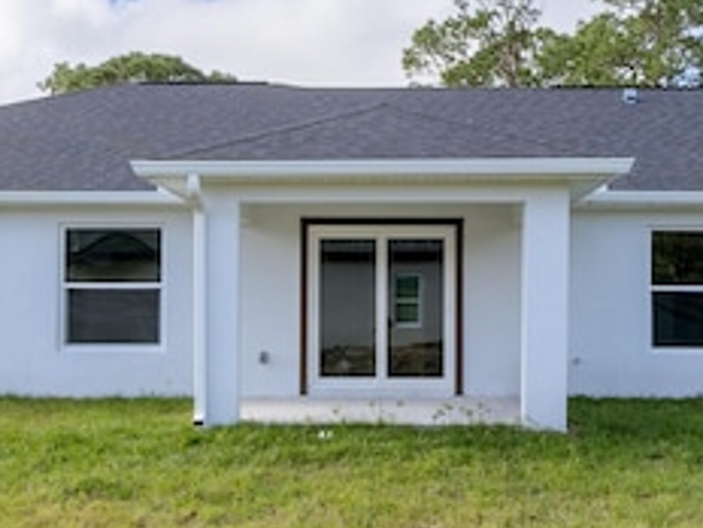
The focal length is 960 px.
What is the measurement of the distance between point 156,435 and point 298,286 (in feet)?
11.8

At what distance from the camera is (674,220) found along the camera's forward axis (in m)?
12.5

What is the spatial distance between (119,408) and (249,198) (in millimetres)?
3126

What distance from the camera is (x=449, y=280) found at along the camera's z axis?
464 inches

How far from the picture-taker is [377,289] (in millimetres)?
11632

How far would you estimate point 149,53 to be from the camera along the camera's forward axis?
30617mm

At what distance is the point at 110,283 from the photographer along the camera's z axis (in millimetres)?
11565

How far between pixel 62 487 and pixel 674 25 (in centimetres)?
2638

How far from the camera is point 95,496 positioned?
6.69 meters

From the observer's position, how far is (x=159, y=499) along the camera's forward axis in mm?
6632

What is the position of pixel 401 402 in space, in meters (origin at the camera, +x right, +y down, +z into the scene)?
(0.50, 1.53, 10.81)

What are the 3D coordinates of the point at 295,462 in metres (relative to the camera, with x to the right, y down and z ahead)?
(-0.49, 1.61, 7.81)

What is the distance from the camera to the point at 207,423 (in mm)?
8761

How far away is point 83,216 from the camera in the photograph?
449 inches

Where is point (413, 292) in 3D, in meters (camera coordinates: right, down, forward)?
(0.69, 0.34, 11.71)

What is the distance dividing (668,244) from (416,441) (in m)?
5.56
